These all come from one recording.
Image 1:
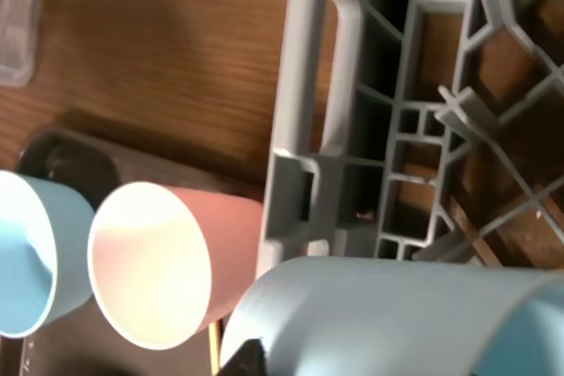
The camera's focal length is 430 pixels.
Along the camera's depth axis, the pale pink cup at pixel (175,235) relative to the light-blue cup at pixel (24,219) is closer.
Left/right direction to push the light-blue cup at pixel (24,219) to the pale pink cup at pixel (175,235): right.
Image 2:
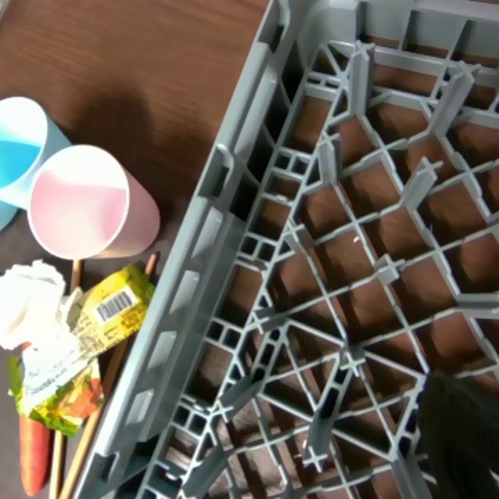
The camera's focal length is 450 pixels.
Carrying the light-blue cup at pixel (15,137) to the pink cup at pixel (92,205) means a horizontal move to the right in the frame.
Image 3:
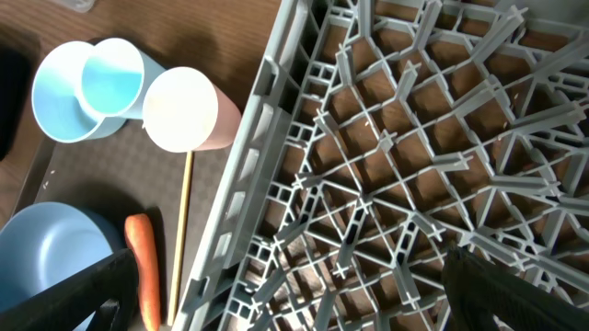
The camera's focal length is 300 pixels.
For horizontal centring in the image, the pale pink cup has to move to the right.
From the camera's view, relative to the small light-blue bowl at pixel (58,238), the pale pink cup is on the right.
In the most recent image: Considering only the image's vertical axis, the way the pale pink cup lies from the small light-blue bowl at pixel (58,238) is up.
